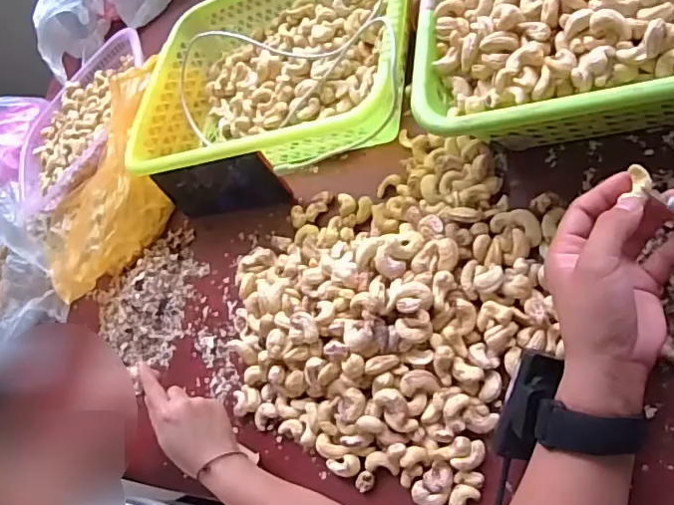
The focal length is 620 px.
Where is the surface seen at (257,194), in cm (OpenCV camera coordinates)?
(-8.1, -5.8, 62.5)

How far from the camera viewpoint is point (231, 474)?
0.443 metres

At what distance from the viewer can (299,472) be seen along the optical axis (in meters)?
0.481

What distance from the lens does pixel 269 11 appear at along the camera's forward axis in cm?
67.0

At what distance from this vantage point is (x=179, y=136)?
0.687 metres

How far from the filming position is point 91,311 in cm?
74.4

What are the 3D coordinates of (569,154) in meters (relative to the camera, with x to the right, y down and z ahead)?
(0.179, -0.075, 0.446)

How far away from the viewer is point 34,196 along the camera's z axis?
83.4cm

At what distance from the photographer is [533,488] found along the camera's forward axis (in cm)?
32.4

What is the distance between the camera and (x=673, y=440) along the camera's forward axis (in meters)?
0.331

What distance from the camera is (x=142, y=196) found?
668 mm
